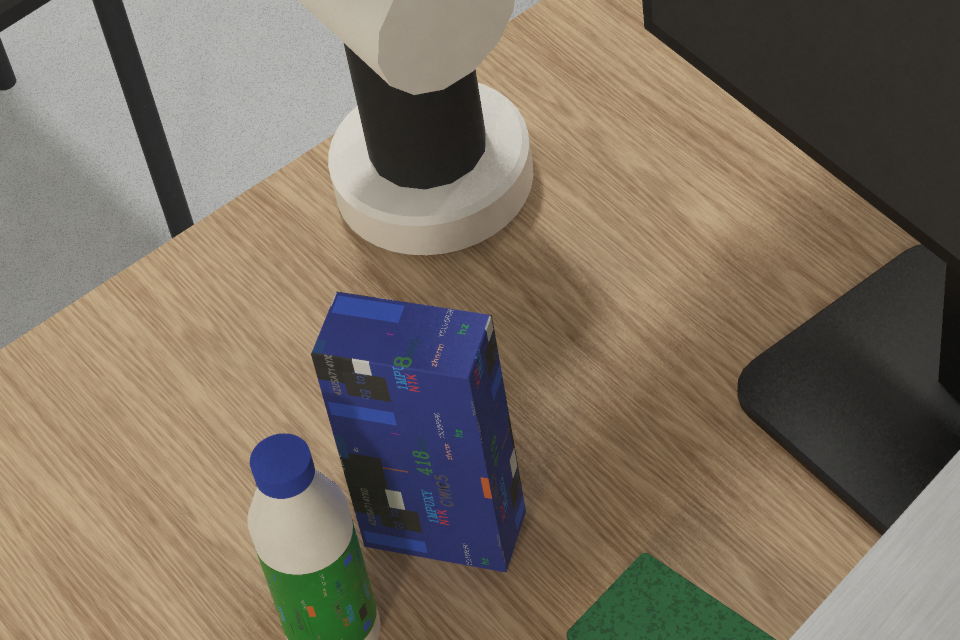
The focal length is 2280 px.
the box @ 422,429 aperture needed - 0.091 meters.
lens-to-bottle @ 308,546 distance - 1.127 meters.
